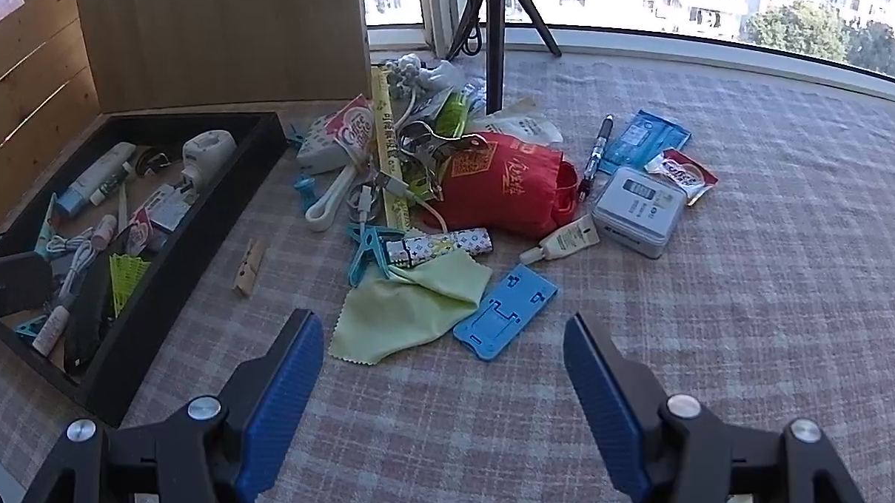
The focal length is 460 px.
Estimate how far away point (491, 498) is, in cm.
22.2
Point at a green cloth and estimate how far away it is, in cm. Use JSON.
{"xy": [405, 311], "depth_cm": 31.4}
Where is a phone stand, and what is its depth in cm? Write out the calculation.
Location: (505, 311)
Opposite edges: (486, 294), (523, 329)
Size in the image = sqrt((523 - 486)^2 + (329 - 294)^2) = 51 px
Physical size ≈ 3.7 cm
Distance from the camera = focal length * physical size / size in the image = 460 * 3.7 / 51 = 33.4 cm
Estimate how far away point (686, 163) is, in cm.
40.0
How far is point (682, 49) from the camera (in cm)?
55.7
